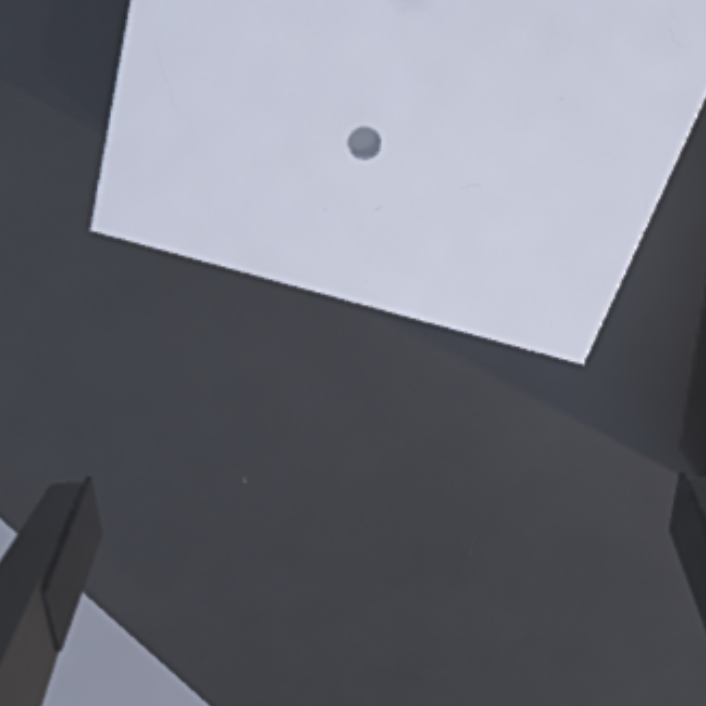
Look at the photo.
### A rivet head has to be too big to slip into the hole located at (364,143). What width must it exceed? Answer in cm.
approximately 0.8 cm

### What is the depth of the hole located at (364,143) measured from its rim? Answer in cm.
approximately 0.4 cm

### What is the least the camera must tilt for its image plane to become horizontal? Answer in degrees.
approximately 28°

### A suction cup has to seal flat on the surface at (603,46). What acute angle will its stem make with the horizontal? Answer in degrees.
approximately 90°

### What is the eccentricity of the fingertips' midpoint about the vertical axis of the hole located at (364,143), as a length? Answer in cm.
approximately 1.8 cm

